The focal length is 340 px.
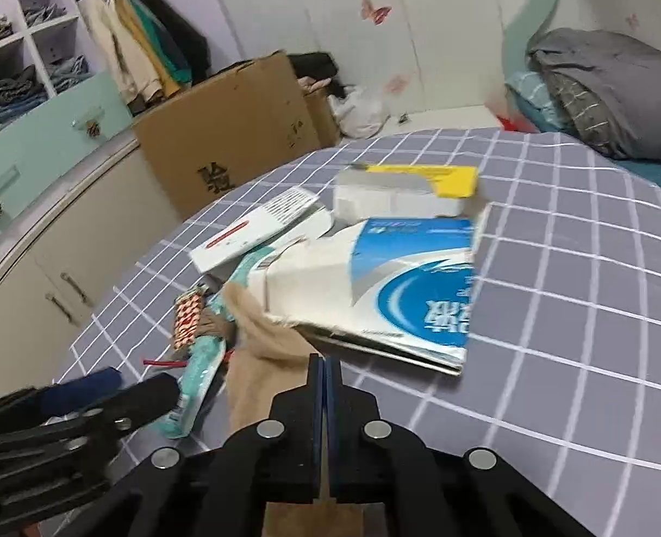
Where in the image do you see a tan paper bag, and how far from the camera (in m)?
(268, 374), 0.149 m

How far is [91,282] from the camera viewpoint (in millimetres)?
735

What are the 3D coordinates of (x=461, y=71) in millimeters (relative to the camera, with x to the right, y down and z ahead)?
(548, -827, 1158)

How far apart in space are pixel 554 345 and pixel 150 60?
4.216 feet

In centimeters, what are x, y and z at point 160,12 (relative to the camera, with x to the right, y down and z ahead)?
(-65.9, -102.0, 90.6)

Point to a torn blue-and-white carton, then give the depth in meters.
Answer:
(404, 281), 0.148 meters

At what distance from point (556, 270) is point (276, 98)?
2.846 ft

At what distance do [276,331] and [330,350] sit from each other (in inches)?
1.33

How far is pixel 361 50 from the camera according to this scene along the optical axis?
118.8 centimetres

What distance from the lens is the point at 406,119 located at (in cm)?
128.1

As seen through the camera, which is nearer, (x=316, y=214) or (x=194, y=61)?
(x=316, y=214)

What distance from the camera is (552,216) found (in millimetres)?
191

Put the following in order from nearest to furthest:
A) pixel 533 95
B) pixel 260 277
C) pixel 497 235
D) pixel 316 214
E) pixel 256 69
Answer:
1. pixel 260 277
2. pixel 497 235
3. pixel 316 214
4. pixel 256 69
5. pixel 533 95

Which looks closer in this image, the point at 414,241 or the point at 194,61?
the point at 414,241

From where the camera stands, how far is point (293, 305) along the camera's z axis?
6.48 inches

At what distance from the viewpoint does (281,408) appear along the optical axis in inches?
3.50

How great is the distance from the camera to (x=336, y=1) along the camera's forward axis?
1.046m

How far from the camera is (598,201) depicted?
0.605 ft

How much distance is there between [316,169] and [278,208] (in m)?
0.111
